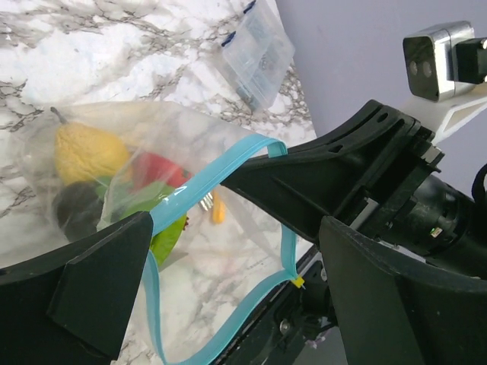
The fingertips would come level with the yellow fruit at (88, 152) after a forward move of five inches.
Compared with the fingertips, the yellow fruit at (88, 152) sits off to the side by six inches to the left.
